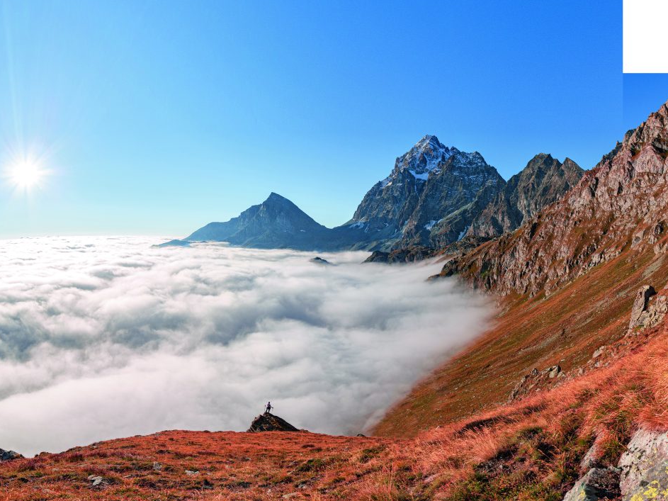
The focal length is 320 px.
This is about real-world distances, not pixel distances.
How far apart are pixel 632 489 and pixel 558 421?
384 centimetres

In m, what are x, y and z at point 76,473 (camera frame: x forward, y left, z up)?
(23.19, 19.40, -16.65)

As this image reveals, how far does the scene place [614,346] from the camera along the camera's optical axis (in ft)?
157

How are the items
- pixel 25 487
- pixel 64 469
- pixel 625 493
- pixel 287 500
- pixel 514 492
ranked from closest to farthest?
pixel 625 493
pixel 514 492
pixel 287 500
pixel 25 487
pixel 64 469

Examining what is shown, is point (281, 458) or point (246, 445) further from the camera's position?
point (246, 445)

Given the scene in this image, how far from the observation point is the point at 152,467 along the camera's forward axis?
2639 centimetres

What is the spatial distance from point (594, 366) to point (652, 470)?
46014 mm

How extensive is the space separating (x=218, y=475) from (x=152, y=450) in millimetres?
15373

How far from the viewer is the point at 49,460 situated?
27.1 meters

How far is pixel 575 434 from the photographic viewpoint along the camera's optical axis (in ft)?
29.7

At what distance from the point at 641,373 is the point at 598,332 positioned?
84.9 meters

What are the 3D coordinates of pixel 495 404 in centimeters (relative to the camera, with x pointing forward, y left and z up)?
(7543, -3767, -3619)

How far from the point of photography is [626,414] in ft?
26.6

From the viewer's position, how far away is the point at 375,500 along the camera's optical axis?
30.4ft

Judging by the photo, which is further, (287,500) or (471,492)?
(287,500)

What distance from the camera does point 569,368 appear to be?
201ft

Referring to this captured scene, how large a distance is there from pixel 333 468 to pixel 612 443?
14867 mm

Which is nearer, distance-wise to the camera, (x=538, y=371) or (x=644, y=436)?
(x=644, y=436)

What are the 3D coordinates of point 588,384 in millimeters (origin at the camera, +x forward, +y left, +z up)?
(11675, -9127, -4816)

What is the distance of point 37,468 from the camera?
78.5ft

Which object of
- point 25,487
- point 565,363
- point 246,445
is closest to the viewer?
point 25,487

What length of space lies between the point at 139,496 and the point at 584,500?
22109mm

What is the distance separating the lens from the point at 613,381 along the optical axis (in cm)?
1067
